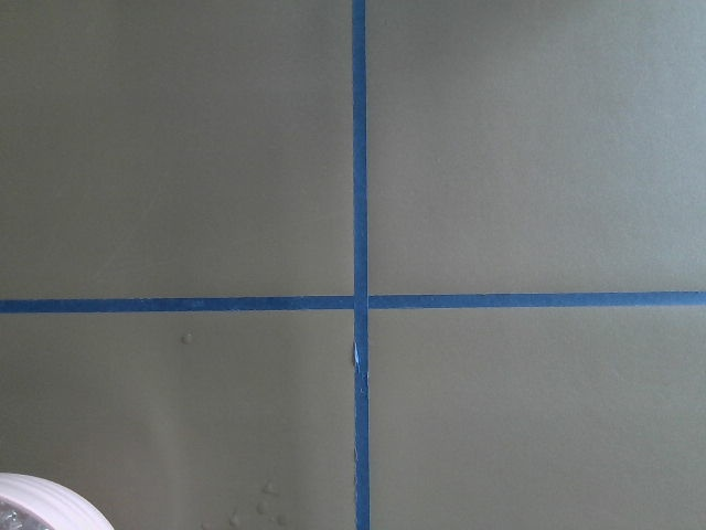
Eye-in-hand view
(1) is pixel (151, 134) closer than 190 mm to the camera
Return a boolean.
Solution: false
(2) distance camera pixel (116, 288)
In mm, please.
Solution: 378 mm
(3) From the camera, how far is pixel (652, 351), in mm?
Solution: 373 mm
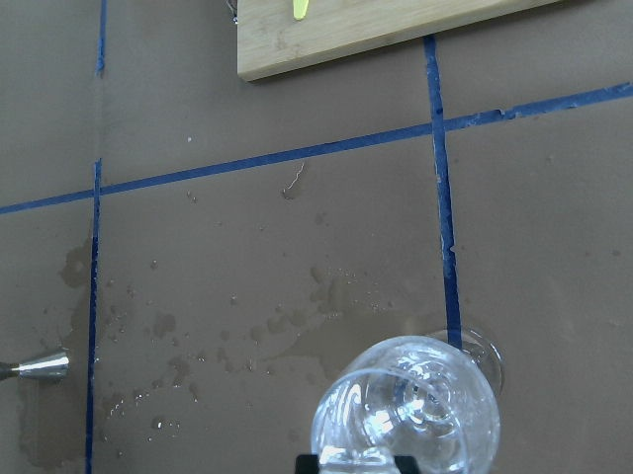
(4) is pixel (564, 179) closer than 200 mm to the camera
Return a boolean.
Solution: false
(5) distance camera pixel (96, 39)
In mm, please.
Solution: 581 mm
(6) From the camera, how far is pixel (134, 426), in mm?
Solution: 478 mm
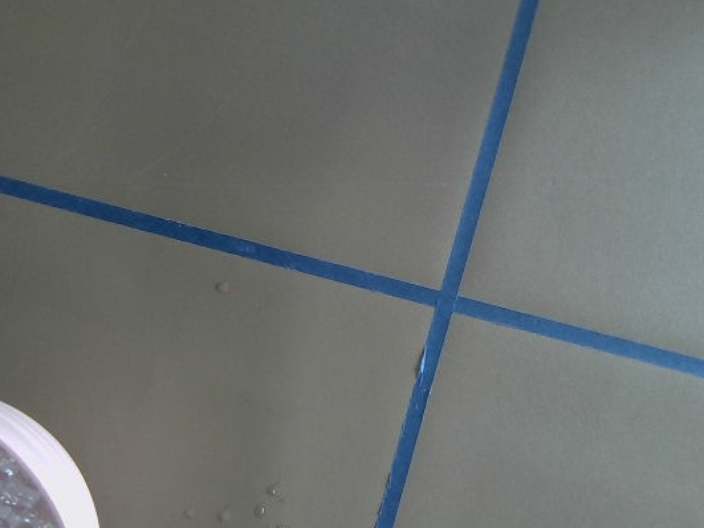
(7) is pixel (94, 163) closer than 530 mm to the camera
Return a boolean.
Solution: true
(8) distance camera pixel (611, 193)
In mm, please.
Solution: 361 mm
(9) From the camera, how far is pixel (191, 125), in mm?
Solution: 356 mm
